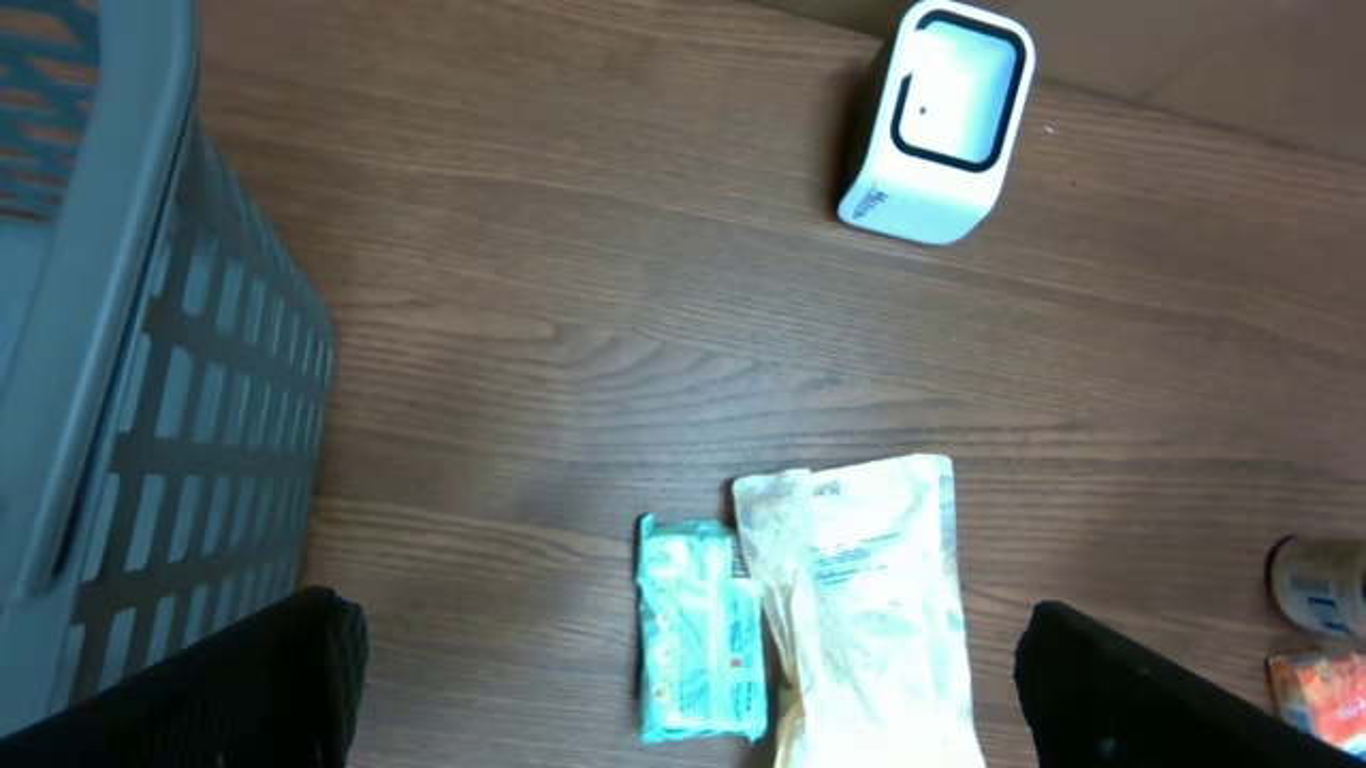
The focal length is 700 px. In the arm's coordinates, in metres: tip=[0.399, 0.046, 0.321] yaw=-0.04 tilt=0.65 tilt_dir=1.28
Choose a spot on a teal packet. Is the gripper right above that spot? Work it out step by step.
Teal packet: pixel (701, 656)
Spot straight below the gripper: (578, 533)
Offset right in the picture ≈ 0.070 m
Offset up in the picture ≈ -0.067 m
Picture right, in the arm's axes = (cos(yaw), sin(yaw)) = (cos(-0.04), sin(-0.04)) = (0.999, -0.040)
Picture up, in the arm's axes = (-sin(yaw), cos(yaw)) = (0.040, 0.999)
Move = offset right × picture right + offset up × picture up = 0.070 × (0.999, -0.040) + (-0.067) × (0.040, 0.999) = (0.067, -0.070) m
Target = tip + move = (0.399, 0.046) + (0.067, -0.070) = (0.466, -0.024) m
Distance to move = √(0.067² + (-0.070)²) = 0.097 m
Lined up (within 0.02 m)? 0.097 ≥ 0.02, so no
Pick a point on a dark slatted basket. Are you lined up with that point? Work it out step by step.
Dark slatted basket: pixel (148, 406)
Spot straight below the gripper: (578, 533)
Offset right in the picture ≈ -0.123 m
Offset up in the picture ≈ 0.040 m
Picture right, in the arm's axes = (cos(yaw), sin(yaw)) = (cos(-0.04), sin(-0.04)) = (0.999, -0.040)
Picture up, in the arm's axes = (-sin(yaw), cos(yaw)) = (0.040, 0.999)
Move = offset right × picture right + offset up × picture up = -0.123 × (0.999, -0.040) + 0.040 × (0.040, 0.999) = (-0.121, 0.045) m
Target = tip + move = (0.399, 0.046) + (-0.121, 0.045) = (0.278, 0.091) m
Distance to move = √((-0.121)² + 0.045²) = 0.129 m
Lined up (within 0.02 m)? 0.129 ≥ 0.02, so no
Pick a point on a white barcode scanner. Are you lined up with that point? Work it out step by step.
White barcode scanner: pixel (938, 118)
Spot straight below the gripper: (578, 533)
Offset right in the picture ≈ 0.201 m
Offset up in the picture ≈ 0.249 m
Picture right, in the arm's axes = (cos(yaw), sin(yaw)) = (cos(-0.04), sin(-0.04)) = (0.999, -0.040)
Picture up, in the arm's axes = (-sin(yaw), cos(yaw)) = (0.040, 0.999)
Move = offset right × picture right + offset up × picture up = 0.201 × (0.999, -0.040) + 0.249 × (0.040, 0.999) = (0.211, 0.241) m
Target = tip + move = (0.399, 0.046) + (0.211, 0.241) = (0.610, 0.287) m
Distance to move = √(0.211² + 0.241²) = 0.320 m
Lined up (within 0.02 m)? 0.320 ≥ 0.02, so no
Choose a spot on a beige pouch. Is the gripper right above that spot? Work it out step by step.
Beige pouch: pixel (867, 609)
Spot straight below the gripper: (578, 533)
Offset right in the picture ≈ 0.169 m
Offset up in the picture ≈ -0.041 m
Picture right, in the arm's axes = (cos(yaw), sin(yaw)) = (cos(-0.04), sin(-0.04)) = (0.999, -0.040)
Picture up, in the arm's axes = (-sin(yaw), cos(yaw)) = (0.040, 0.999)
Move = offset right × picture right + offset up × picture up = 0.169 × (0.999, -0.040) + (-0.041) × (0.040, 0.999) = (0.167, -0.048) m
Target = tip + move = (0.399, 0.046) + (0.167, -0.048) = (0.566, -0.002) m
Distance to move = √(0.167² + (-0.048)²) = 0.174 m
Lined up (within 0.02 m)? 0.174 ≥ 0.02, so no
